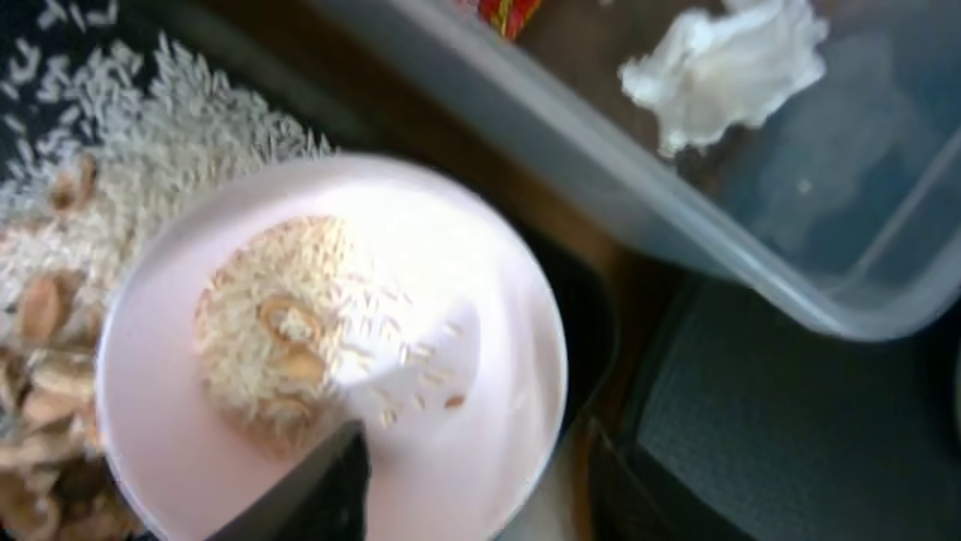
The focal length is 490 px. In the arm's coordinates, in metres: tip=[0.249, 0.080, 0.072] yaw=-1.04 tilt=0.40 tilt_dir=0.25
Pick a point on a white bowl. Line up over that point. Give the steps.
White bowl: pixel (449, 392)
Spot straight below the gripper: (455, 361)
Error right in the image ≈ -0.001 m
Error up in the image ≈ -0.010 m
Image right, in the arm's axes = (cos(yaw), sin(yaw)) = (cos(-1.04), sin(-1.04)) = (0.506, -0.862)
Image up, in the arm's axes = (-sin(yaw), cos(yaw)) = (0.862, 0.506)
Move = error right × image right + error up × image up = -0.001 × (0.506, -0.862) + (-0.010) × (0.862, 0.506) = (-0.009, -0.004) m
Goal = tip + move = (0.249, 0.080) + (-0.009, -0.004) = (0.240, 0.076) m
Length of the move = √((-0.009)² + (-0.004)²) = 0.010 m
Lined up already (within 0.02 m)? 0.010 < 0.02, so yes
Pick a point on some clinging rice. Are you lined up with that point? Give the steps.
Clinging rice: pixel (278, 346)
Spot straight below the gripper: (455, 361)
Error right in the image ≈ -0.056 m
Error up in the image ≈ 0.005 m
Image right, in the arm's axes = (cos(yaw), sin(yaw)) = (cos(-1.04), sin(-1.04)) = (0.506, -0.862)
Image up, in the arm's axes = (-sin(yaw), cos(yaw)) = (0.862, 0.506)
Move = error right × image right + error up × image up = -0.056 × (0.506, -0.862) + 0.005 × (0.862, 0.506) = (-0.024, 0.051) m
Goal = tip + move = (0.249, 0.080) + (-0.024, 0.051) = (0.225, 0.131) m
Length of the move = √((-0.024)² + 0.051²) = 0.056 m
Lined up (within 0.02 m)? 0.056 ≥ 0.02, so no
